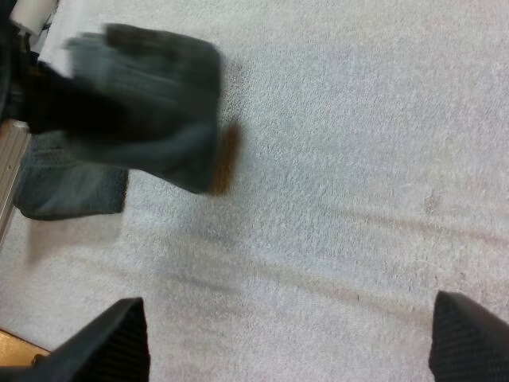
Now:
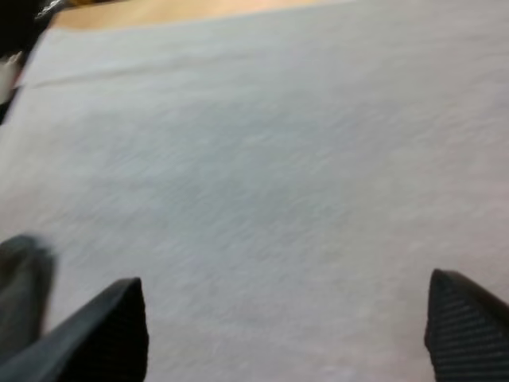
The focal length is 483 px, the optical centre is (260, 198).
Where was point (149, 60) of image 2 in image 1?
out of view
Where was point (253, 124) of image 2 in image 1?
out of view
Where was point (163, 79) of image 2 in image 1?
out of view
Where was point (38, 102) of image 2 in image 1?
out of view
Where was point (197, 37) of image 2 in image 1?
out of view
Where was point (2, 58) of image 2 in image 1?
out of view
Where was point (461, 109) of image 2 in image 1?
out of view
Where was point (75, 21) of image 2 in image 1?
out of view
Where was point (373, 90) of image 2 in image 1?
out of view
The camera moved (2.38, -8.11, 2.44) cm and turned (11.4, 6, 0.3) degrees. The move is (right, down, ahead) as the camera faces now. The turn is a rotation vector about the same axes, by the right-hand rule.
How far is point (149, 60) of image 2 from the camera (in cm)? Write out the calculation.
Match in image 1: out of view, so can't triangulate
Depth ≈ 66.6 cm
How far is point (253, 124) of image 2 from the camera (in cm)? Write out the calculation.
Match in image 1: out of view, so can't triangulate
Depth ≈ 55.0 cm
